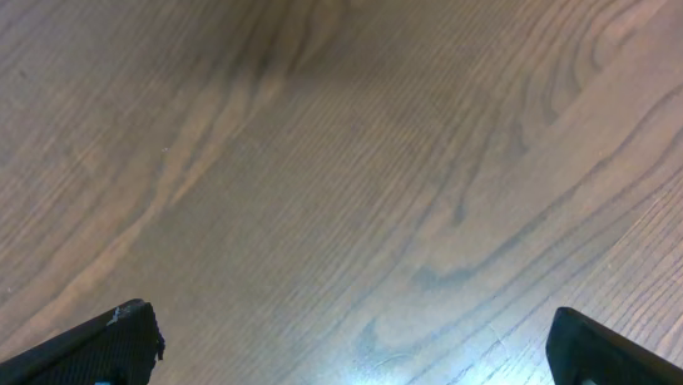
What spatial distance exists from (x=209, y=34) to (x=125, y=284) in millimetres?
219

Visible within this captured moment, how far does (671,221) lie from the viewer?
0.31 meters

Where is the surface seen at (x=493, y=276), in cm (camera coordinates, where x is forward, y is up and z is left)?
(31.5, -6.5, -11.8)

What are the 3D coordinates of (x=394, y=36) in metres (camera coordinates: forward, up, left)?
(0.329, 0.127, -0.043)

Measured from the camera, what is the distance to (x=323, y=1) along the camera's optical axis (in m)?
0.33

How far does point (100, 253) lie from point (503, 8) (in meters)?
0.39

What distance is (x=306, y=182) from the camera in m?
0.33

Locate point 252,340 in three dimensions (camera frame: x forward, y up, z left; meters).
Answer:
(0.328, -0.119, 0.071)

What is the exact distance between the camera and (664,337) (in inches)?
11.98

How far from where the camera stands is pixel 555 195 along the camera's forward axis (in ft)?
1.03

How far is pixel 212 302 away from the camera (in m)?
0.33

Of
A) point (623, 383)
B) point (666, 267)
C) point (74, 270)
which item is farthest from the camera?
point (74, 270)

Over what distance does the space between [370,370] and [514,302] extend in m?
0.12

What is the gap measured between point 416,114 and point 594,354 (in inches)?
10.44

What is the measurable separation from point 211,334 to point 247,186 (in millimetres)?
123

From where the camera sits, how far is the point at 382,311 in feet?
1.05

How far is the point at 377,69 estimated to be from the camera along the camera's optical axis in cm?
32.9

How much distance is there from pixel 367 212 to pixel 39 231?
27.8 centimetres

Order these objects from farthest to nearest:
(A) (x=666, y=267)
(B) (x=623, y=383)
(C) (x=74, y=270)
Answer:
(C) (x=74, y=270), (A) (x=666, y=267), (B) (x=623, y=383)

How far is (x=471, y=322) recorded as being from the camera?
0.32m

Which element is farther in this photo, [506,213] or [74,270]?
[74,270]

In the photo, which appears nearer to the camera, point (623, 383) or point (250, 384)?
point (623, 383)

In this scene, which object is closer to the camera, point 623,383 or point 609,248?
point 623,383
